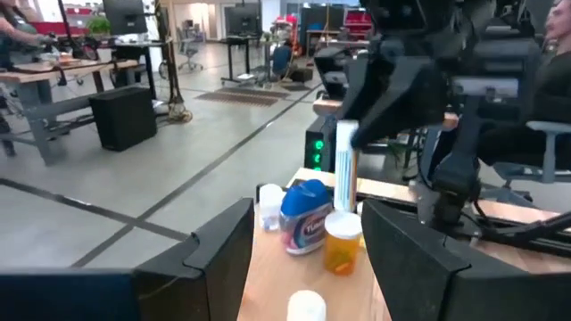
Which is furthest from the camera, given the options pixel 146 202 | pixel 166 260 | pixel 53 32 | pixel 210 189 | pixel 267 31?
pixel 267 31

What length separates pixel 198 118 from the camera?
3.968m

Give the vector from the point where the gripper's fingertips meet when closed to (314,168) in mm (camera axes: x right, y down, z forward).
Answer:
(200, 21, 2137)

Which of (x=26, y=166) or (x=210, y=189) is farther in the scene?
(x=26, y=166)

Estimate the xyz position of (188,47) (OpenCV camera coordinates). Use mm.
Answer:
(-1903, -2224, 5548)

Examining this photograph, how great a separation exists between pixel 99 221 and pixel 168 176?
0.682 meters

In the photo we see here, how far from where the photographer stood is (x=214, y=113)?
163.29 inches

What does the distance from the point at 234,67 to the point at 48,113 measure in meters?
3.833

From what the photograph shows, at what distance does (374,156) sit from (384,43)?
2615 millimetres

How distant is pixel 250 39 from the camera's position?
5172 mm

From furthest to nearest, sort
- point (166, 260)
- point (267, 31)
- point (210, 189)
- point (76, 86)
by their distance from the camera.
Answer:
point (267, 31), point (76, 86), point (210, 189), point (166, 260)

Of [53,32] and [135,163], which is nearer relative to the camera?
[135,163]

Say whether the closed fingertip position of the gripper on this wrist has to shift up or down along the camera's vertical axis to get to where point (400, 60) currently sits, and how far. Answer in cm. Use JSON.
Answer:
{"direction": "up", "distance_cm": 11.2}

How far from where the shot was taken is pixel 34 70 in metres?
2.486

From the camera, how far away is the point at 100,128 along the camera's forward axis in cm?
291.4

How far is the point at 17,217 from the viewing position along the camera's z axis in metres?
2.003

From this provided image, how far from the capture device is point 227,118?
13.159 feet

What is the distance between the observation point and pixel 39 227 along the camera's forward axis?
1905mm

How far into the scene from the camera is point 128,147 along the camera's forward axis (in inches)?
119.61

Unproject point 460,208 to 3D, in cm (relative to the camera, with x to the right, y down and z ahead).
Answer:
(37.7, 9.9, 62.4)

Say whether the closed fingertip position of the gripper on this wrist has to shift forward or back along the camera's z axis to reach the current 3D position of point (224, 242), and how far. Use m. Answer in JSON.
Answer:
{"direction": "back", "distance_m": 0.040}

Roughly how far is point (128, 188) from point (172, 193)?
1.302 ft

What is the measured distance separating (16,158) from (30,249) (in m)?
1.602

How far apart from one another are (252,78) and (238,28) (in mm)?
914

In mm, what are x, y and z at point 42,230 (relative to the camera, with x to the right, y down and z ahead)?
(-1618, 447, 1888)

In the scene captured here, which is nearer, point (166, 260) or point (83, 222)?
point (166, 260)

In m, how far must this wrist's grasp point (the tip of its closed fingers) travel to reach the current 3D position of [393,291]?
0.038
